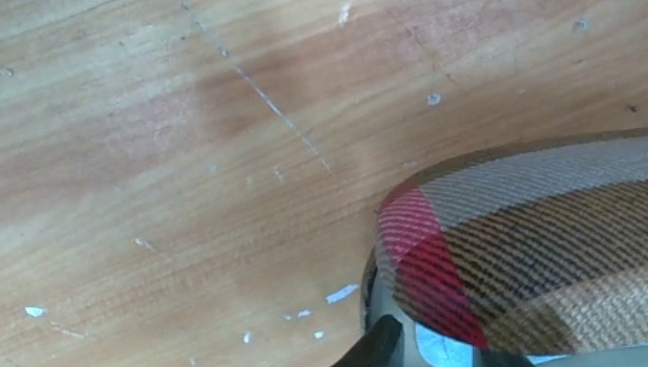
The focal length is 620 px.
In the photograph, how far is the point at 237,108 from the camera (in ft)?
0.462

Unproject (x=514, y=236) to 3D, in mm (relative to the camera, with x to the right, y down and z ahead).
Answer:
(28, 8, 88)

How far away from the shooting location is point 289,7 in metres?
0.135

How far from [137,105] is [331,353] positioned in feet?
0.252

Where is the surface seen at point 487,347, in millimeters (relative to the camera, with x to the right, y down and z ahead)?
(24, 24, 87)

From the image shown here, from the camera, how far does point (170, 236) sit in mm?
149

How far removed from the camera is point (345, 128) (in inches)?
5.67

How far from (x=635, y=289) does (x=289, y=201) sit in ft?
0.288

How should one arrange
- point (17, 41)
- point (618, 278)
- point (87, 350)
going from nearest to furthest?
point (618, 278)
point (17, 41)
point (87, 350)

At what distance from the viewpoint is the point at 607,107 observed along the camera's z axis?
0.147 meters

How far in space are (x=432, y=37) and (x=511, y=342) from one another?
7.8 centimetres

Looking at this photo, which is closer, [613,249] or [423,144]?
[613,249]

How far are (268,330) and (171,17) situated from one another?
76 mm

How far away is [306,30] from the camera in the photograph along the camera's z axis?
0.137 meters

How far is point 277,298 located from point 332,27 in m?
0.066

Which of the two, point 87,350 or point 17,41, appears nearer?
point 17,41

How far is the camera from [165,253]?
0.151m

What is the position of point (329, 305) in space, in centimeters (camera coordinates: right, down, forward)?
(0.2, 3.1, 15.9)

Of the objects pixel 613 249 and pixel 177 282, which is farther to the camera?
pixel 177 282

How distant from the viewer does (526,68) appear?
0.467 ft

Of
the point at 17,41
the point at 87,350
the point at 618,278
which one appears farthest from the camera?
the point at 87,350

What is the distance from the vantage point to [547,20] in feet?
0.456

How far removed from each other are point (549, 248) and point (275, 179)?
76mm
